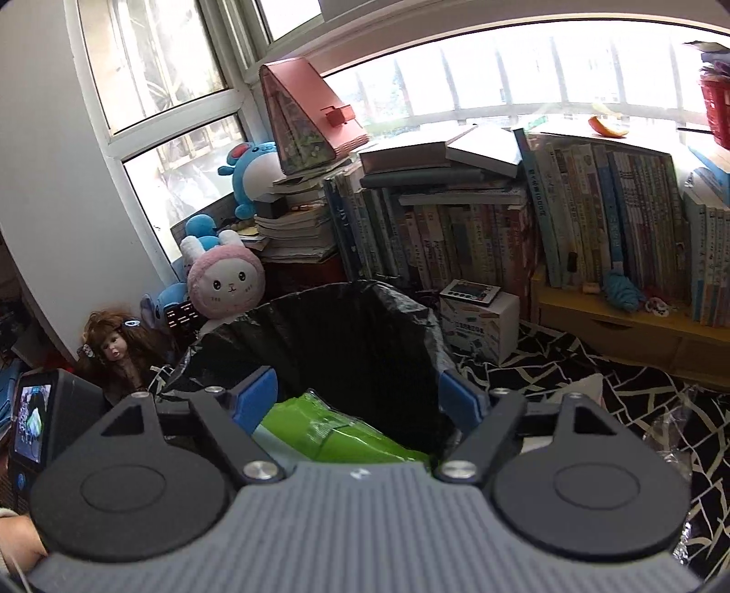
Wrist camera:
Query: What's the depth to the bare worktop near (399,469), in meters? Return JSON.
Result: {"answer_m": null}
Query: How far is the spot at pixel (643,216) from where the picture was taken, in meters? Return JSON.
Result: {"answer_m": 0.325}
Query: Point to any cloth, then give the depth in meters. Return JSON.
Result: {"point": [548, 365], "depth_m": 0.436}
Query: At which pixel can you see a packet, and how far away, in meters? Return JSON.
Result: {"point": [338, 434], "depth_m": 0.227}
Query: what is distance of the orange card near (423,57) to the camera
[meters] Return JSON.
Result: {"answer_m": null}
